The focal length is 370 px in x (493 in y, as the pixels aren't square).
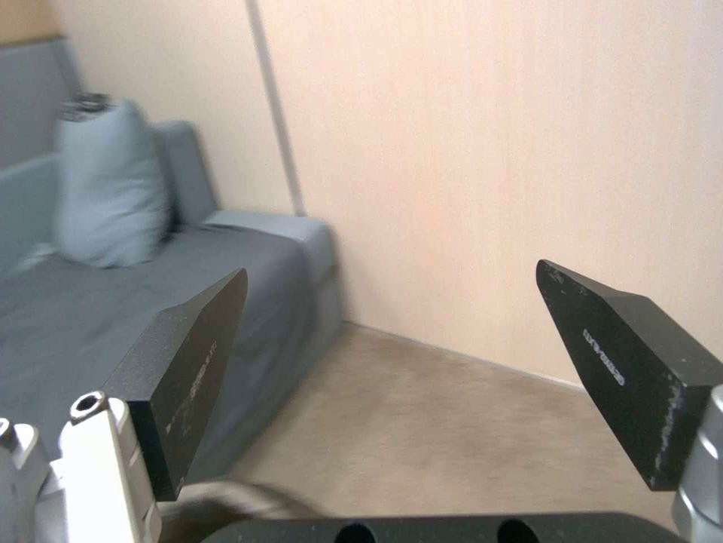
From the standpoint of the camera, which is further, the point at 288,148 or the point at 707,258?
the point at 288,148

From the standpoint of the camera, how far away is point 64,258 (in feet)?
4.193

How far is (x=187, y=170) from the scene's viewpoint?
1238mm

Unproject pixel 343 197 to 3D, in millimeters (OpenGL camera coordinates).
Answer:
(-52, 156, -1014)

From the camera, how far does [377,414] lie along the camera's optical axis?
933 mm

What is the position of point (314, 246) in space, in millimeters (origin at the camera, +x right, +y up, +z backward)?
(-137, 56, -1049)

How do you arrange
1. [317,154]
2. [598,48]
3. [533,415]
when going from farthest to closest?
[317,154] > [533,415] > [598,48]

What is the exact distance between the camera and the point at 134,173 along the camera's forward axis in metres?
1.142

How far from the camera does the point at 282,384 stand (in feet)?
3.376

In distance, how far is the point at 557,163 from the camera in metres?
0.681

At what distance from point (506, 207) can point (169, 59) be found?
1086 mm

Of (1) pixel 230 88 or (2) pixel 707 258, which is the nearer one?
(2) pixel 707 258

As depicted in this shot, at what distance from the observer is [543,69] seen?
0.634 m

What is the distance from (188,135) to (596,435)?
130.5 cm

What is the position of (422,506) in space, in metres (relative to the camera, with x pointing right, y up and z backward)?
(0.120, -0.354, -0.741)

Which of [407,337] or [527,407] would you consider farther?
[407,337]

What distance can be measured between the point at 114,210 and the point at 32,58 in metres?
0.807

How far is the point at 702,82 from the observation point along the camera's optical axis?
0.532 metres

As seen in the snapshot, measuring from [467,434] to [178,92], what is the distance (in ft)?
3.869

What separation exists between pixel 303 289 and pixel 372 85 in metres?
0.438

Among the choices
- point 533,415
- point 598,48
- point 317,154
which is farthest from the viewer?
point 317,154

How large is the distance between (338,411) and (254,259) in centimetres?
37.2

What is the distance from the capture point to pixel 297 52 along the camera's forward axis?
912 mm
